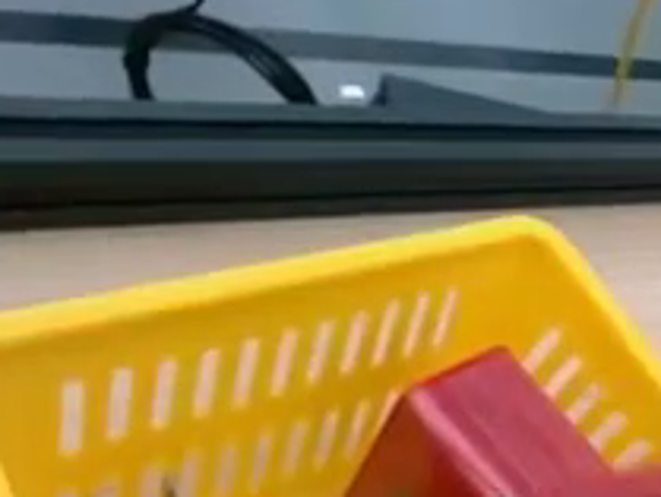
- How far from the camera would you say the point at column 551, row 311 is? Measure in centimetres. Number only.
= 19.4
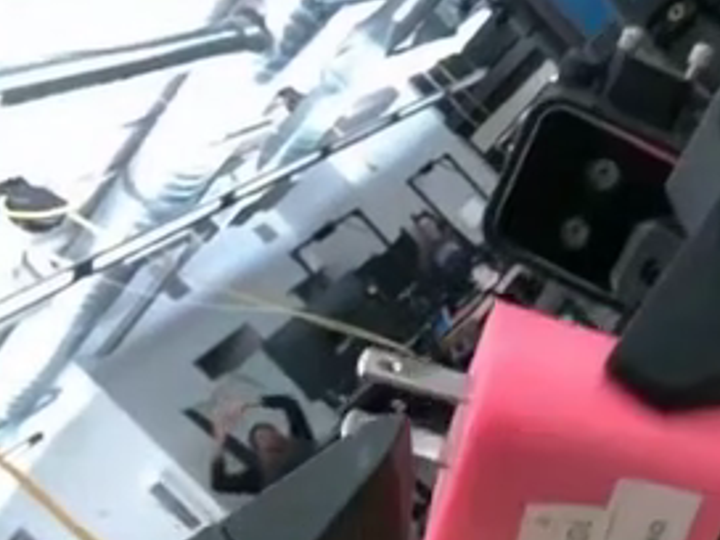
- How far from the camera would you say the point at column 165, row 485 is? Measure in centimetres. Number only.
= 600.5
